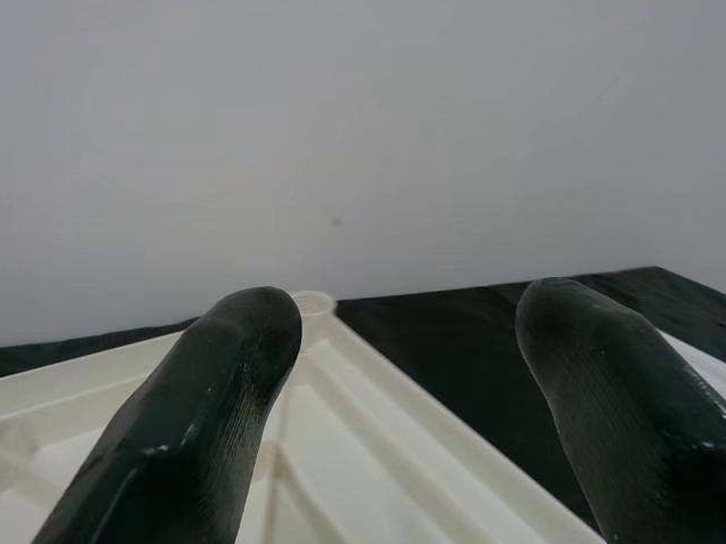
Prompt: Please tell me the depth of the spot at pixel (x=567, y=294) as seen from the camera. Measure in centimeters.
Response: Around 8.7 centimeters

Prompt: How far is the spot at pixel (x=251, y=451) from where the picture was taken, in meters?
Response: Around 0.075 meters

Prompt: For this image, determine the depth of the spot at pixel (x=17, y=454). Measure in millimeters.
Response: Around 289 millimeters

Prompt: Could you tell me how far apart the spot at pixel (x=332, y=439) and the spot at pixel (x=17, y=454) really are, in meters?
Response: Around 0.197 meters

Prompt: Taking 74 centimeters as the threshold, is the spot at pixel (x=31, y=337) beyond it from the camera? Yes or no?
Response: No

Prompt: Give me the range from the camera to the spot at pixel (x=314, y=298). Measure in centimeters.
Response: Around 47.9 centimeters

